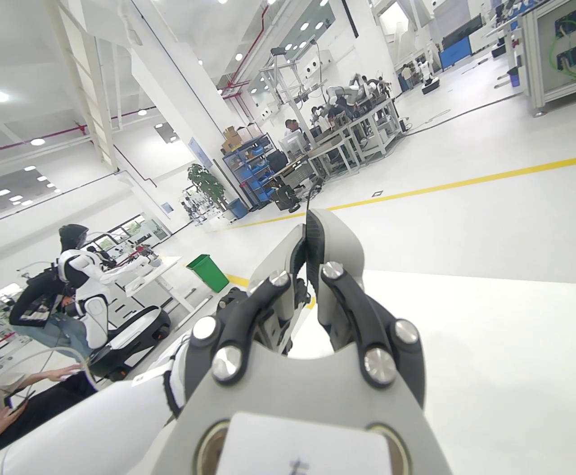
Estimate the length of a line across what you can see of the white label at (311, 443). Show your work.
Physical size ~ 3.7 cm
Edges: (225, 443), (387, 443)
Size in the image = 387 - 225 = 162 px
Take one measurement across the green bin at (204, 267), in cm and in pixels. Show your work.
Physical size ~ 50.0 cm
Edges: (195, 258), (225, 286)
Size in the image = sqrt((225 - 195)**2 + (286 - 258)**2) = 41 px
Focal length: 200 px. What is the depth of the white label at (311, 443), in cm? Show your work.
Depth = focal length * physical size / size in the image = 200 * 3.7 / 162 = 4.6 cm
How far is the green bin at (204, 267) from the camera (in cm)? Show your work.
Depth = focal length * physical size / size in the image = 200 * 50.0 / 41 = 243.9 cm
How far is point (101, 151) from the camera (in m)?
6.598
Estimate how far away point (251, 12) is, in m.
5.279
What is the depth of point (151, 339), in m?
2.115
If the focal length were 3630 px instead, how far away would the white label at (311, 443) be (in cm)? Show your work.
Depth = focal length * physical size / size in the image = 3630 * 3.7 / 162 = 82.9 cm
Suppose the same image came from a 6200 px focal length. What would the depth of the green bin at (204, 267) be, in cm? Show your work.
Depth = focal length * physical size / size in the image = 6200 * 50.0 / 41 = 7561.0 cm
